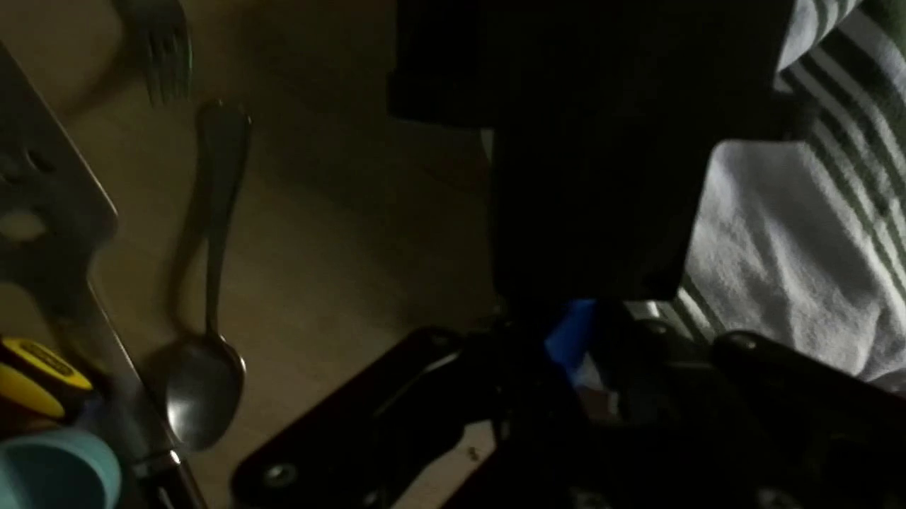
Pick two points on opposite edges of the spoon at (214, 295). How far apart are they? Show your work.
True span ≈ 20.0 cm
Edge pixels: (196, 449), (238, 106)
Apparent span = sqrt((238 - 196)^2 + (449 - 106)^2) = 346 px
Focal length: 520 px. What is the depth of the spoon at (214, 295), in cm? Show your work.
Distance = focal length * true span / apparent span = 520 * 20.0 / 346 = 30.1 cm
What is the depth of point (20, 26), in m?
0.254
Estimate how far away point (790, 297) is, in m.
0.275
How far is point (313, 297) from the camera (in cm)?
29.5
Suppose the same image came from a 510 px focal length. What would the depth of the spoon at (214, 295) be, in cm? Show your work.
Distance = focal length * true span / apparent span = 510 * 20.0 / 346 = 29.5 cm
